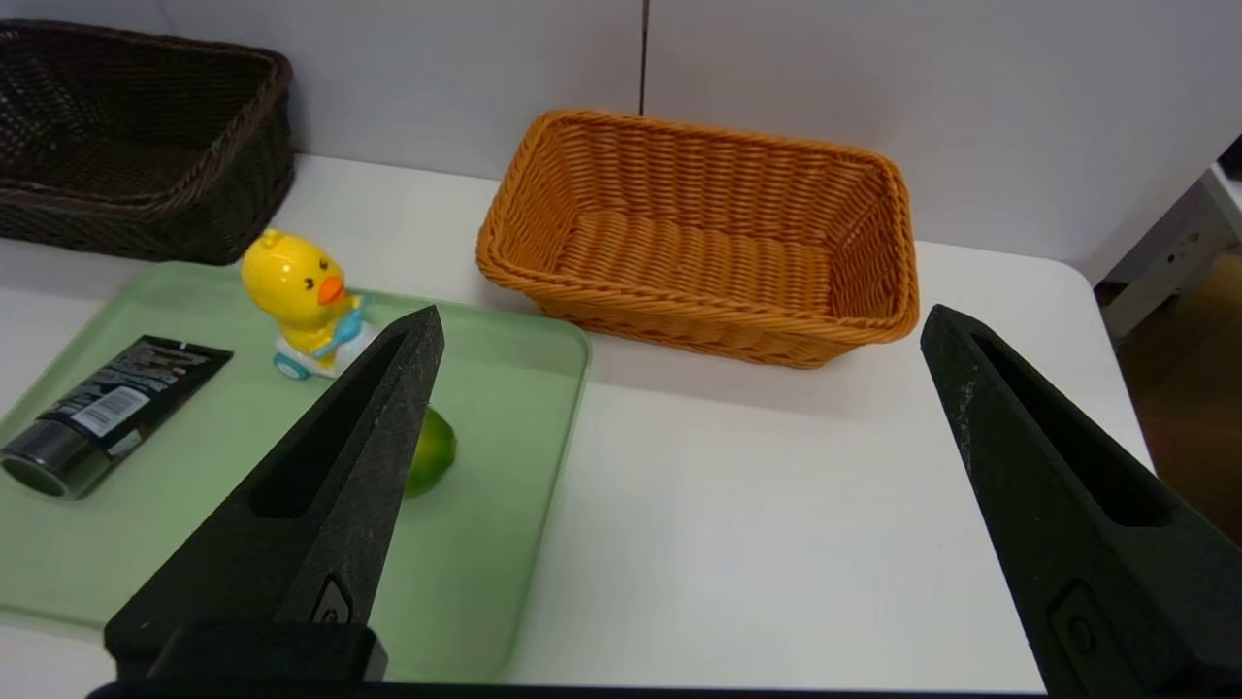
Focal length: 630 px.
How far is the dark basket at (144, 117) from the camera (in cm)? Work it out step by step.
True size ≈ 19.3 cm
Edge pixels: (126, 257), (154, 36)
Size in the image = √((154 − 126)² + (257 − 36)²) = 223 px
Distance = focal length × true size ÷ size in the image = 630 × 19.3 ÷ 223 = 54.5 cm
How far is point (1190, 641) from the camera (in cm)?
6.0
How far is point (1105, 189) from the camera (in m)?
0.50
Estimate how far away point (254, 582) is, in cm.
6.3
